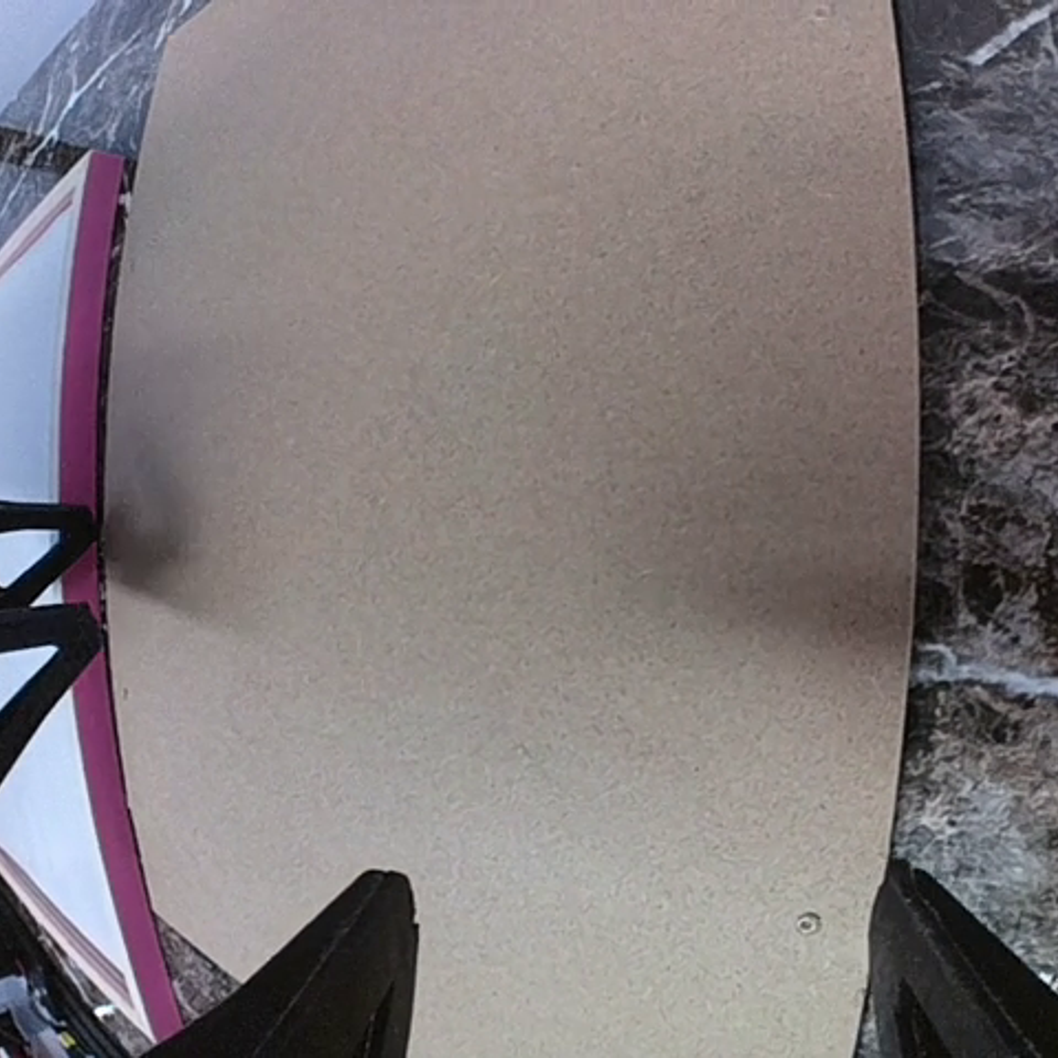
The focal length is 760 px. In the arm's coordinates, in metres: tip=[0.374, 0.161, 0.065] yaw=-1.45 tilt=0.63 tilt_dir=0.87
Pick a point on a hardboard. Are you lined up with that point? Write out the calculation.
Hardboard: pixel (512, 386)
Where the gripper would land if lowered straight down: (765, 795)
Error right in the image ~ -0.056 m
Error up in the image ~ 0.083 m
Image right, in the arm's axes = (cos(yaw), sin(yaw)) = (cos(-1.45), sin(-1.45)) = (0.121, -0.993)
Image up, in the arm's axes = (-sin(yaw), cos(yaw)) = (0.993, 0.121)
Move = error right * image right + error up * image up = -0.056 * (0.121, -0.993) + 0.083 * (0.993, 0.121) = (0.076, 0.066) m
Goal = tip + move = (0.374, 0.161) + (0.076, 0.066) = (0.450, 0.227) m
Length of the move = sqrt(0.076**2 + 0.066**2) = 0.101 m
Lined up (within 0.02 m)? 0.101 >= 0.02, so no
